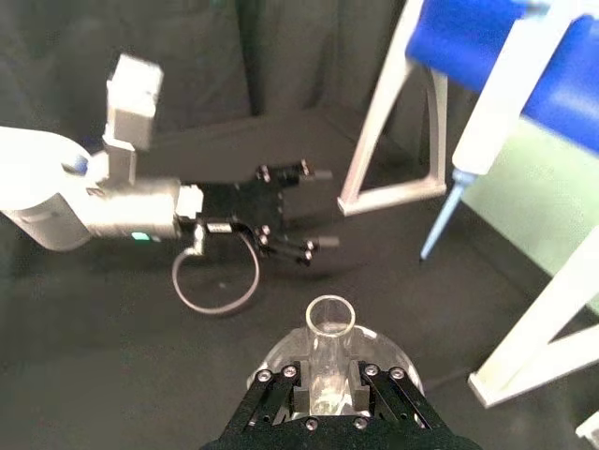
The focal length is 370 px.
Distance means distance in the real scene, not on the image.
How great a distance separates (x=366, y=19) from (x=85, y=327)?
676 millimetres

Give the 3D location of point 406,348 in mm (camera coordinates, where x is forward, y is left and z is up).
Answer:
(361, -106, -120)

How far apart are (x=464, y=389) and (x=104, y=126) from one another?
706 mm

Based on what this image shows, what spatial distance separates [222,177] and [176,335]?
0.293m

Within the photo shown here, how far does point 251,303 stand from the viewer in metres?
0.400

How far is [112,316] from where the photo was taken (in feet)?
1.275

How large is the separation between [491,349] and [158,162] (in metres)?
0.559

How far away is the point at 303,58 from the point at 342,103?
131mm

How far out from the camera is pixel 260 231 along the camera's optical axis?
0.333m

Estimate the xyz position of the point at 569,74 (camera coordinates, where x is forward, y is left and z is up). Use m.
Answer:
(0.242, -0.179, 0.100)

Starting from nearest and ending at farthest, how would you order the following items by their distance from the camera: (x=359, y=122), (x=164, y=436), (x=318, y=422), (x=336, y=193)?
(x=318, y=422) → (x=164, y=436) → (x=336, y=193) → (x=359, y=122)

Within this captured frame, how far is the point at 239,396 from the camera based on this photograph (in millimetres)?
324

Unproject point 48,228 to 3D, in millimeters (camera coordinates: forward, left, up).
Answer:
(321, 220, -2)

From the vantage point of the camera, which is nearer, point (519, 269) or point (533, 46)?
point (533, 46)

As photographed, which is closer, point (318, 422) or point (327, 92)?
point (318, 422)

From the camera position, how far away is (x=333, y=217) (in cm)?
50.9

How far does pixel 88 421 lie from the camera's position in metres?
0.310

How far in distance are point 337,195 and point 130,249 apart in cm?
29.2

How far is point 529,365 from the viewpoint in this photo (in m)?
0.329

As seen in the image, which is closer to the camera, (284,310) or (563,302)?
(563,302)

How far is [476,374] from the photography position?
323 mm

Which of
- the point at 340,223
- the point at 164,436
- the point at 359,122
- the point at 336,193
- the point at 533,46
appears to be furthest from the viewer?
the point at 359,122

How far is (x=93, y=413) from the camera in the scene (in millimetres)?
314
